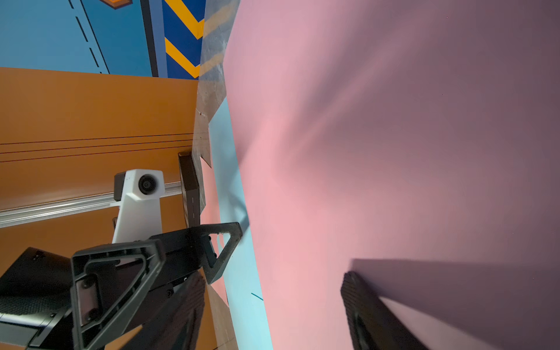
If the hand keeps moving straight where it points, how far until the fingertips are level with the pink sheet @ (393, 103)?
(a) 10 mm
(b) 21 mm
a
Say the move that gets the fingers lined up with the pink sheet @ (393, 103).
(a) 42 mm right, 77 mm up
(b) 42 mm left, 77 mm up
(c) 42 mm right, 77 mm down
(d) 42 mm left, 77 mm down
a
